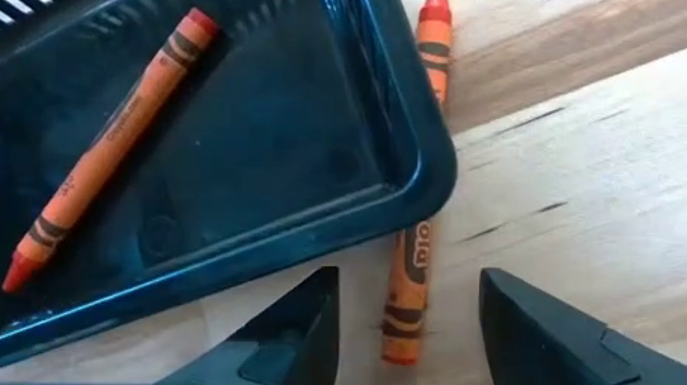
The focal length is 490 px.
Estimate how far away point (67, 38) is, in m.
0.143
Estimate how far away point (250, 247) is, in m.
0.065
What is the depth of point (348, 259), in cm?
11.9
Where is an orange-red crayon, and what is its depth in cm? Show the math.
Pixel: (190, 39)
Opposite edges: (3, 289), (206, 17)
Size in the image = √((206 − 3)² + (289 − 17)²) = 339 px
Physical size ≈ 9.3 cm
Depth = focal length × physical size ÷ size in the image = 490 × 9.3 ÷ 339 = 13.4 cm
